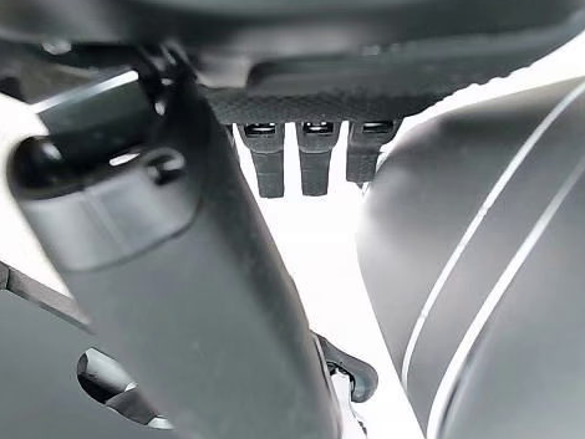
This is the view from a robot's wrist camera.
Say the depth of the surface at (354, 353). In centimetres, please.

55.2cm

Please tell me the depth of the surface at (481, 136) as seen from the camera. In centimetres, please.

10.4cm

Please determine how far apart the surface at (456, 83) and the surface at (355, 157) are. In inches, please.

3.6in

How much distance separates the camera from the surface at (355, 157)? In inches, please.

6.1in

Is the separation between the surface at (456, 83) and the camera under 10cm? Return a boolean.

true

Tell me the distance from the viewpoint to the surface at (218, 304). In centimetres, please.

6.3cm

